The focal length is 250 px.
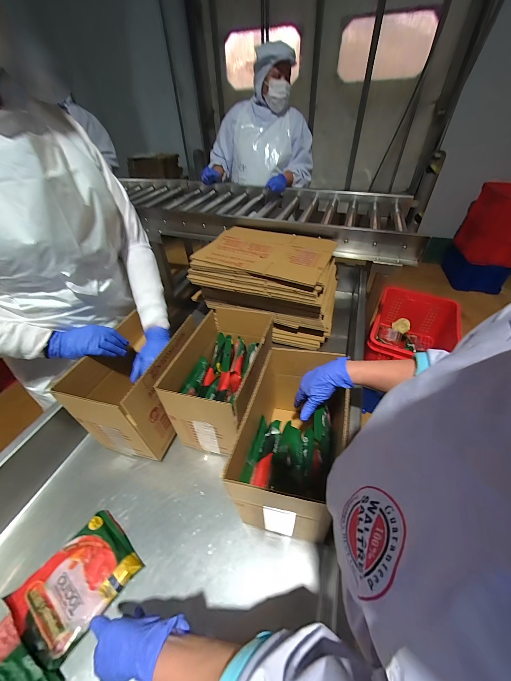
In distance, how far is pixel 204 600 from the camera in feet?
1.39

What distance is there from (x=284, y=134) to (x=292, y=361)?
135.3 cm

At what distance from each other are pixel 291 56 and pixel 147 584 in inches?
71.00

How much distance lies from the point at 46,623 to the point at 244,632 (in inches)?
12.22

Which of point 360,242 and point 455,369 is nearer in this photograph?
point 455,369

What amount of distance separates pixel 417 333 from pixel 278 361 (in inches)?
49.88

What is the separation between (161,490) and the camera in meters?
0.56

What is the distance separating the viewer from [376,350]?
112.6 centimetres

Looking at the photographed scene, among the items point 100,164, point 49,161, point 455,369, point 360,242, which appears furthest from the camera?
point 360,242

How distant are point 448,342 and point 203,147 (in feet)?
8.32

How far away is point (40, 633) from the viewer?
385mm

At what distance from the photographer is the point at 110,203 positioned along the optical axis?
52.6 cm

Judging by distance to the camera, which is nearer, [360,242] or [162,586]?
[162,586]

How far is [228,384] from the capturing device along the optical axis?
1.967 feet

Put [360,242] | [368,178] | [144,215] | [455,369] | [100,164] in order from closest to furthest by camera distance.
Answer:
[455,369] → [100,164] → [360,242] → [144,215] → [368,178]

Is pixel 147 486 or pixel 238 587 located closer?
pixel 238 587

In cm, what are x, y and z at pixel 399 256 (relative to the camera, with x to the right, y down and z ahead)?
(52.2, -30.5, 90.7)

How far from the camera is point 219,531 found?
1.651 ft

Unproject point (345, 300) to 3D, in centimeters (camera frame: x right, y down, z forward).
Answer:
(38.8, -17.2, 108.1)

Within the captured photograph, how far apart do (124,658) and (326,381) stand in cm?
44.7

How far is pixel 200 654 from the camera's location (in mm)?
275

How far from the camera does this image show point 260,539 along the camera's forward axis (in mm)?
491

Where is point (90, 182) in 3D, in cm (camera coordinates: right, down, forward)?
(-31.4, -30.2, 47.7)
